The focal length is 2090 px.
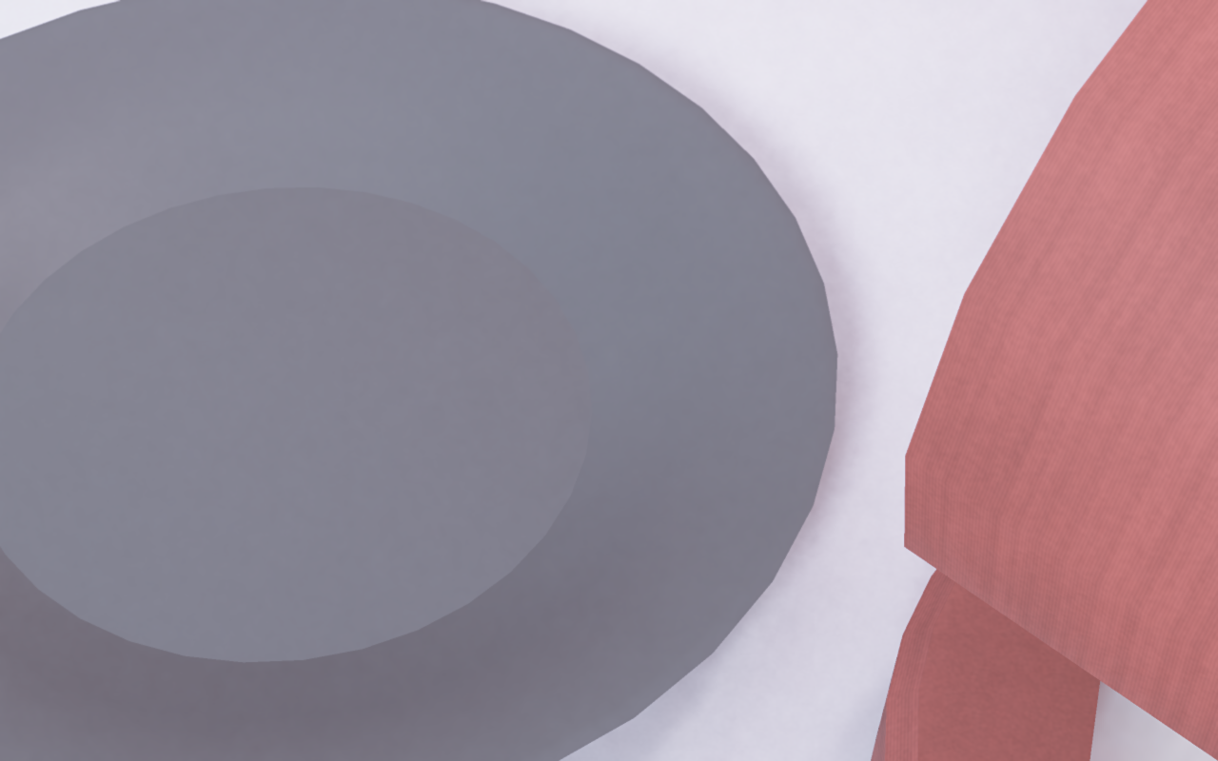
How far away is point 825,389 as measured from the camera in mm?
345

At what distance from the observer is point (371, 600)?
33.5 cm

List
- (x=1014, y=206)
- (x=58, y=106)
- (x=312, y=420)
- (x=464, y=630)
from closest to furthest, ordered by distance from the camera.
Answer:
(x=1014, y=206), (x=464, y=630), (x=312, y=420), (x=58, y=106)

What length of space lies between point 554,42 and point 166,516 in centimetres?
12.1

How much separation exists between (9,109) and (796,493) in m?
0.167

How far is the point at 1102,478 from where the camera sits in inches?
8.38

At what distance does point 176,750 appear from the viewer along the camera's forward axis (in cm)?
30.4

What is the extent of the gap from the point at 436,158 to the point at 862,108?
0.089 meters

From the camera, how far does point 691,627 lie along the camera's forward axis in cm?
31.4

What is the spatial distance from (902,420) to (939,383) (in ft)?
0.488

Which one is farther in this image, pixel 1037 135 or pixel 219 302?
pixel 1037 135

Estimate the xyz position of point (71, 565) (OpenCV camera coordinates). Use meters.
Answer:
(-0.087, 0.030, 0.337)

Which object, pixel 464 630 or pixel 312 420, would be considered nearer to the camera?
pixel 464 630

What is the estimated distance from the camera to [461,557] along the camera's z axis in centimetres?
34.1

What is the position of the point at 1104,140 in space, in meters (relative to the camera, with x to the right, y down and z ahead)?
(0.049, -0.024, 0.207)

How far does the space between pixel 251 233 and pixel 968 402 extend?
0.654ft

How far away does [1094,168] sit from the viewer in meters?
0.208

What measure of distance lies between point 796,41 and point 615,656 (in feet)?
0.559

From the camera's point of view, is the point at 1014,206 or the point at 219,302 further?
the point at 219,302

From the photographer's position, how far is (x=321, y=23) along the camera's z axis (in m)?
0.406

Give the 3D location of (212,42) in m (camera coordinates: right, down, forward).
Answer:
(-0.076, -0.065, 0.403)

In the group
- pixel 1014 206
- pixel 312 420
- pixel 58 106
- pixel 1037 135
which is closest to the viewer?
pixel 1014 206

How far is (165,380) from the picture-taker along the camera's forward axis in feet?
1.193
